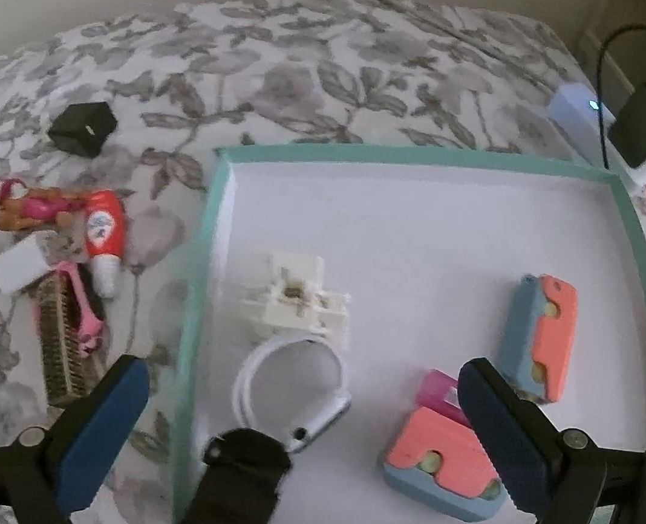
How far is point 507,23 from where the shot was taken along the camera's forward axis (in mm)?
356

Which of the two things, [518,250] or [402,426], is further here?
[518,250]

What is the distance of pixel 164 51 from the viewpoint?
31.9 centimetres

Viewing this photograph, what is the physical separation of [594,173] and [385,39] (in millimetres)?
233

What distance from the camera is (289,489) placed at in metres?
0.162

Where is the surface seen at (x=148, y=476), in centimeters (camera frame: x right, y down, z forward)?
(-9.3, 11.9, 16.3)

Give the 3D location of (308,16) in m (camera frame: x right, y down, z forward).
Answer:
(-0.012, -0.267, 0.341)

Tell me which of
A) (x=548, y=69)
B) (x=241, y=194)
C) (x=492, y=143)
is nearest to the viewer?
(x=241, y=194)

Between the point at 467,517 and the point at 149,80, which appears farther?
the point at 149,80

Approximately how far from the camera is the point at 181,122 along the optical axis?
0.877ft

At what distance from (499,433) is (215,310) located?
16.2 centimetres

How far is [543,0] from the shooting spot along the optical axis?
0.361 metres

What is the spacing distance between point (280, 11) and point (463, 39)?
0.204 m

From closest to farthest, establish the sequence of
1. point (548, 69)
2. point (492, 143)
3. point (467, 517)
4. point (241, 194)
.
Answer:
point (467, 517)
point (241, 194)
point (492, 143)
point (548, 69)

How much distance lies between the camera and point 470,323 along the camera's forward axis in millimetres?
200

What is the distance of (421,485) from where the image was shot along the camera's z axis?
14.6 centimetres

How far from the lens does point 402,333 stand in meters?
0.197

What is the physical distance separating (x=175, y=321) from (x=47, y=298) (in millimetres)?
84

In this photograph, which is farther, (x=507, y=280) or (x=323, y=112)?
(x=323, y=112)

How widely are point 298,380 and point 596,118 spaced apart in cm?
32.1

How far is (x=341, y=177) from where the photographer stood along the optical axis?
23.8 centimetres

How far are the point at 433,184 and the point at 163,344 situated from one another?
0.198m

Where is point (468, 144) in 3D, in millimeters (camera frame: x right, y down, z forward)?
(113, -89, 261)
